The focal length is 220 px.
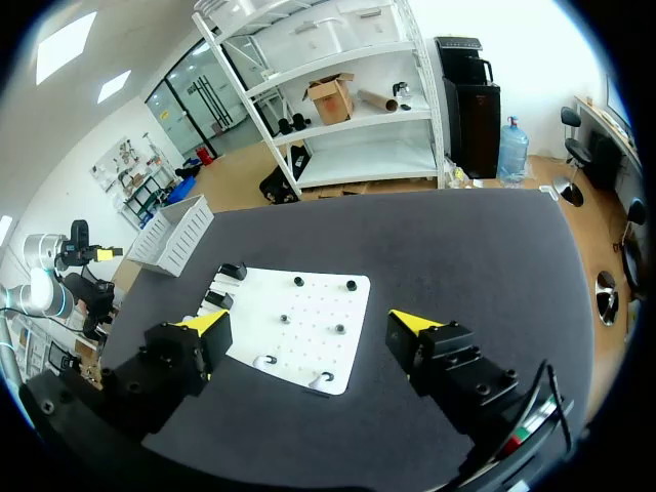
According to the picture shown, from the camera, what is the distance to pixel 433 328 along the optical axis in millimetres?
74

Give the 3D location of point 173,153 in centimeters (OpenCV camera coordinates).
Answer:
(-324.4, -197.1, 391.6)

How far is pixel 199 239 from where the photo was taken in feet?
1.772

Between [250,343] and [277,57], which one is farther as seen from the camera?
[277,57]

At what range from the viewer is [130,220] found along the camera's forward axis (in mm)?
2771

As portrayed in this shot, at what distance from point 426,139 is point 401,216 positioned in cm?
156.0

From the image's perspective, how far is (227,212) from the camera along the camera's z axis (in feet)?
1.880

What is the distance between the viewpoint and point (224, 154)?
12.884ft

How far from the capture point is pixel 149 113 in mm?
3099

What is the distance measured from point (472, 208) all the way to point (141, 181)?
4.356 metres

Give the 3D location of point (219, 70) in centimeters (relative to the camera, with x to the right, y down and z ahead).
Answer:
(-156.2, -276.9, 248.1)

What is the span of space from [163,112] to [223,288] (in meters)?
5.019

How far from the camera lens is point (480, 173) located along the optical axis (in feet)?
3.781

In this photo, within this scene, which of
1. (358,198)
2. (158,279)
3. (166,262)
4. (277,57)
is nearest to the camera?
(358,198)

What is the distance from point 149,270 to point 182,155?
4821 mm

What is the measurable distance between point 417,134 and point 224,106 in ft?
10.697

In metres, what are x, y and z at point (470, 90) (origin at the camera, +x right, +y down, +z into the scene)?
(0.894, -0.853, 0.773)

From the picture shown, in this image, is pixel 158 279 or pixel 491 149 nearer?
pixel 158 279

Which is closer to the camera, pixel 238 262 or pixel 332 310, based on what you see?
pixel 332 310

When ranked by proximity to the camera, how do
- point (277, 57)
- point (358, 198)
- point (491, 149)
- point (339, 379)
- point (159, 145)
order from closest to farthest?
point (339, 379) → point (358, 198) → point (491, 149) → point (277, 57) → point (159, 145)

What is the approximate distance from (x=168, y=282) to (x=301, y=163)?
5.247 ft

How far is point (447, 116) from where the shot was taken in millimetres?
1251

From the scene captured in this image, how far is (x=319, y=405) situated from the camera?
7.81 inches
